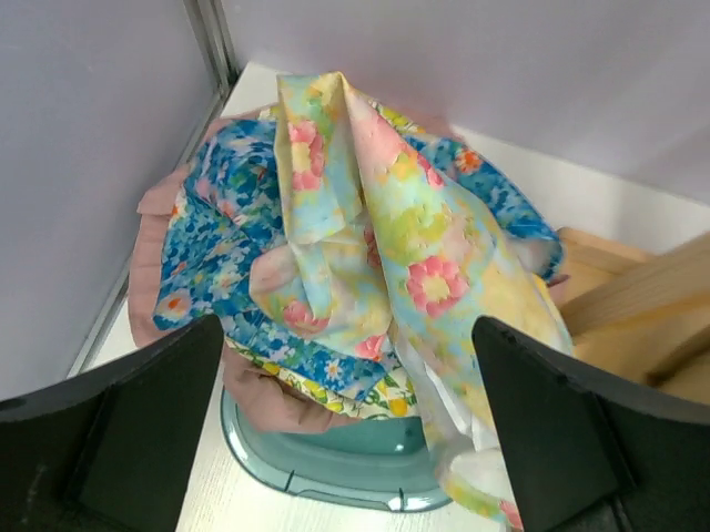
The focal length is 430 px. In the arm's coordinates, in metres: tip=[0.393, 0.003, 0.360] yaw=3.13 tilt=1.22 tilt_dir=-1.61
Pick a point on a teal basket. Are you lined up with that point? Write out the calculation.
Teal basket: at (366, 464)
Spot straight below the gripper: (326, 390)
Gap right in the picture ~ 0.045 m
Gap up in the picture ~ -0.069 m
Picture right, in the arm's axes = (cos(yaw), sin(yaw)) = (cos(3.13), sin(3.13)) = (-1.000, 0.012)
Picture up, in the arm's axes = (-sin(yaw), cos(yaw)) = (-0.012, -1.000)
Move = gap right * picture right + gap up * picture up = 0.045 * (-1.000, 0.012) + (-0.069) * (-0.012, -1.000) = (-0.044, 0.070) m
New position = tip + move = (0.393, 0.003) + (-0.044, 0.070) = (0.349, 0.073) m
Length of the move = sqrt((-0.044)**2 + 0.070**2) = 0.083 m
Lined up (within 0.02 m)? 0.083 >= 0.02, so no
